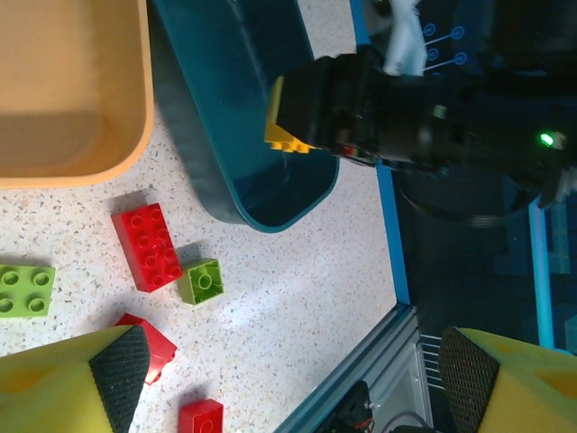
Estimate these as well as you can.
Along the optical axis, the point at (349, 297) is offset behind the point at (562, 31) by 35.1 cm.
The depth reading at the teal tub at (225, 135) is 34.5 cm.
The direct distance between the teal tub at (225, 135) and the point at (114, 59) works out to 12.3 cm.
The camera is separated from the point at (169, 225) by 30.2 cm.
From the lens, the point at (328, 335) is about 46.6 cm away.
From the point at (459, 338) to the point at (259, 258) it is 30.4 cm.
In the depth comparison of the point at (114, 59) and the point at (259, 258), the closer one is the point at (114, 59).
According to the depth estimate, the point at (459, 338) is 8.3 cm from the camera.
